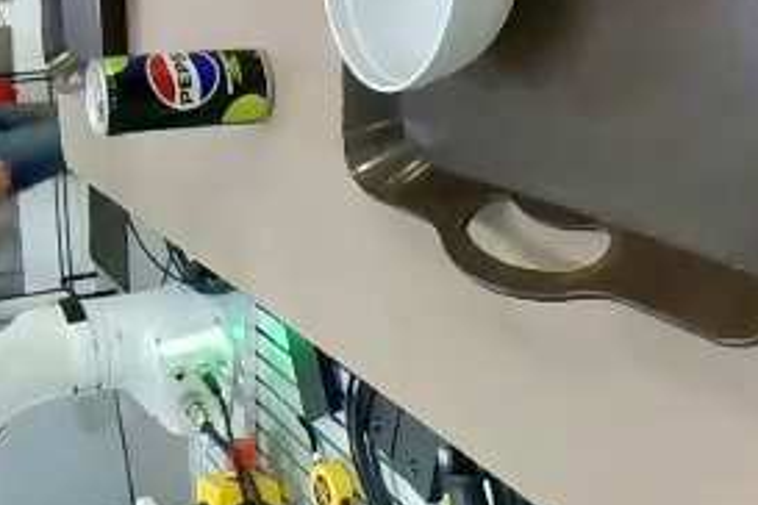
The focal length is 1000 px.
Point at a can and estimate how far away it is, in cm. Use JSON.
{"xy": [165, 90], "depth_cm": 61.8}
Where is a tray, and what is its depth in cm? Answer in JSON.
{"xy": [639, 104], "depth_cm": 34.5}
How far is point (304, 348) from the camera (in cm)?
99.0
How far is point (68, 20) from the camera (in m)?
1.138
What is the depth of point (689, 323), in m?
0.311
